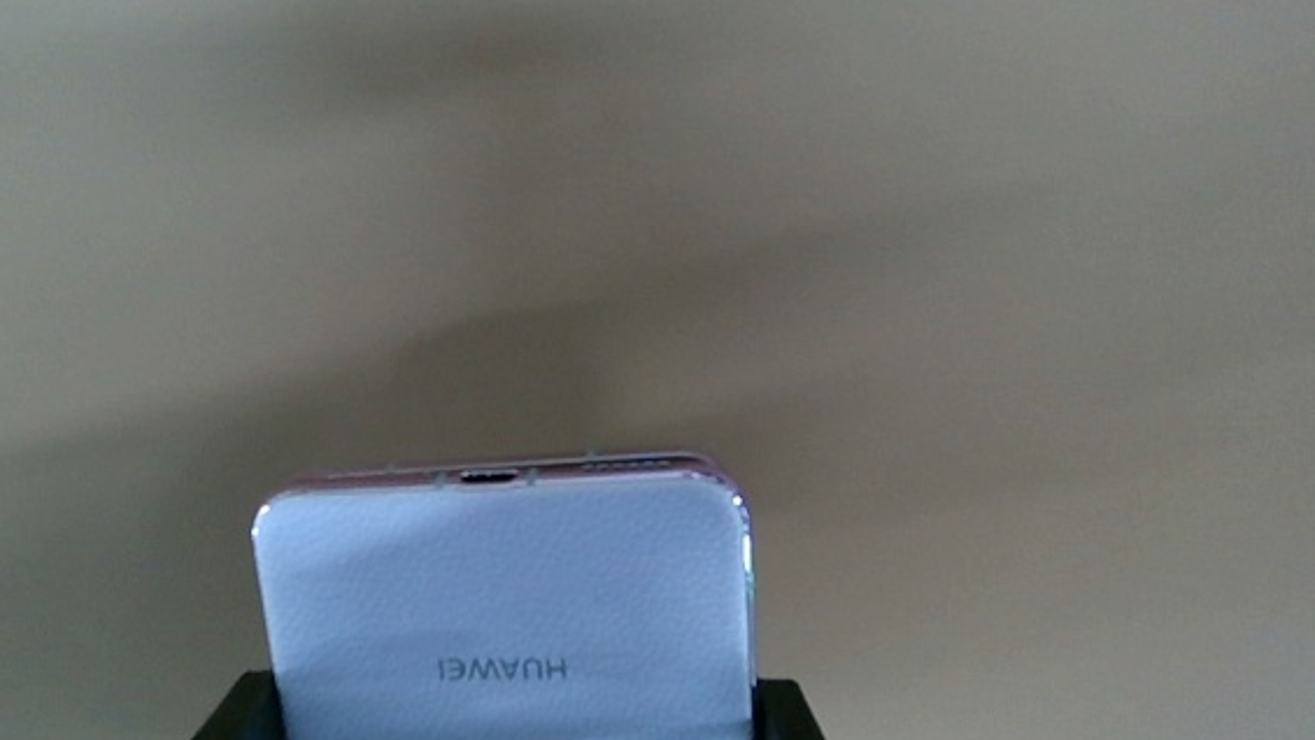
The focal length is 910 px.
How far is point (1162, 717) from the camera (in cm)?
31.0
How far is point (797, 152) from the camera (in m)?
0.211
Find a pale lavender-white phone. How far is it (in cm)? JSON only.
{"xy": [510, 645], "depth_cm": 13.1}
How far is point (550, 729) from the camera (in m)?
0.133
